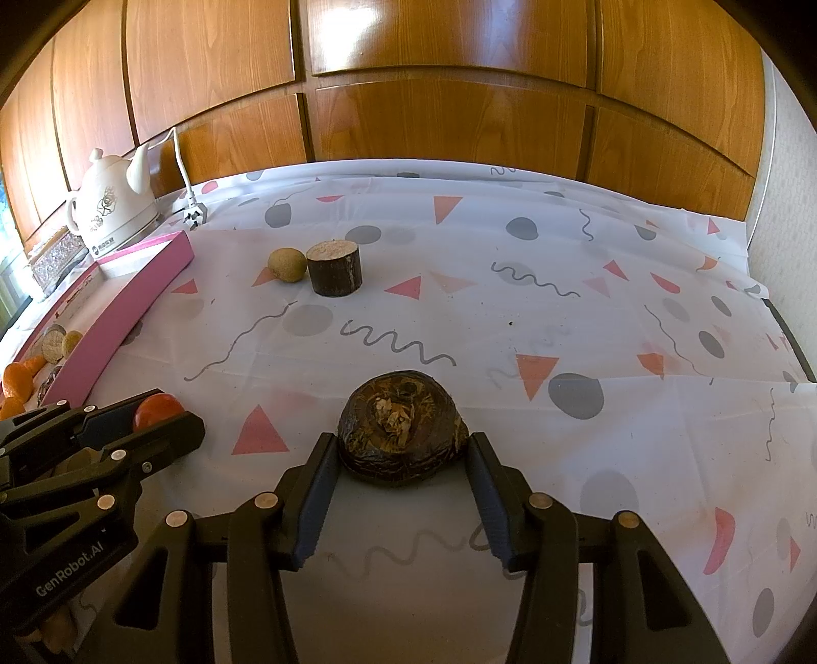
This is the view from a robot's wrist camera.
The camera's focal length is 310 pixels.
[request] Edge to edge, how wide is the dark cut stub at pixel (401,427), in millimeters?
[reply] 46 millimeters.
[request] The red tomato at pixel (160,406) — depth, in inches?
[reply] 4.4 inches.
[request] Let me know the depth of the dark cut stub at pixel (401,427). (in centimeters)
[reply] 10.4 centimeters.
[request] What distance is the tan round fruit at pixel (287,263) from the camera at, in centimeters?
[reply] 19.6 centimeters.
